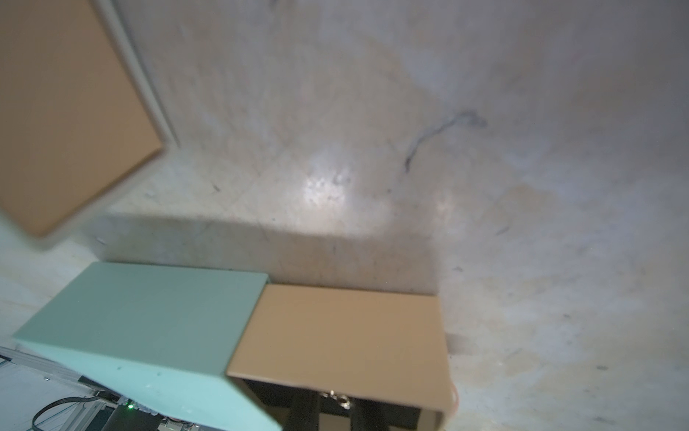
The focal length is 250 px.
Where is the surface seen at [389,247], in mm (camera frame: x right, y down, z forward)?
(14, 10, 78)

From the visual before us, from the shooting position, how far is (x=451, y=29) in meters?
0.04

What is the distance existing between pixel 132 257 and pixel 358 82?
0.431 feet

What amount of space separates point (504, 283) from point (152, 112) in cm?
10.8

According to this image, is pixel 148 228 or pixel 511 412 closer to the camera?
pixel 148 228

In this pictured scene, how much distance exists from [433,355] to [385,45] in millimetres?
69

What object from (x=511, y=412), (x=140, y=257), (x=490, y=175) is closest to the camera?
(x=490, y=175)

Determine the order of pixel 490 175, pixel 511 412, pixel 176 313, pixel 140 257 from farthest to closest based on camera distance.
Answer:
pixel 511 412 → pixel 140 257 → pixel 176 313 → pixel 490 175

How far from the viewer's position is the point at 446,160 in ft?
0.19

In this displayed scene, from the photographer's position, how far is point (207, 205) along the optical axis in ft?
0.27

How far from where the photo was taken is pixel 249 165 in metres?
0.07

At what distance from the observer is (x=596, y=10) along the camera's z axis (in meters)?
0.04

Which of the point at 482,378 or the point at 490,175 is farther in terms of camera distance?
the point at 482,378

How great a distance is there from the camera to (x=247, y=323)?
0.07 m

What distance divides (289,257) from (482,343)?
8.4 centimetres

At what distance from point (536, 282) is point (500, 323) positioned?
2.4 centimetres

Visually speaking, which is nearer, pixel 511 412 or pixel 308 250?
pixel 308 250

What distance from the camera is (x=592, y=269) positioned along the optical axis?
67 millimetres

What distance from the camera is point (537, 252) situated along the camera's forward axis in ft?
0.22

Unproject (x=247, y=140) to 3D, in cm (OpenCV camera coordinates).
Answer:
(-2.5, -1.8, 6.4)

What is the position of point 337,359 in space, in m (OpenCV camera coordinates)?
(-0.002, 0.037, 0.066)

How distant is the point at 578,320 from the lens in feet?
0.26

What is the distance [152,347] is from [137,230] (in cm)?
5.2
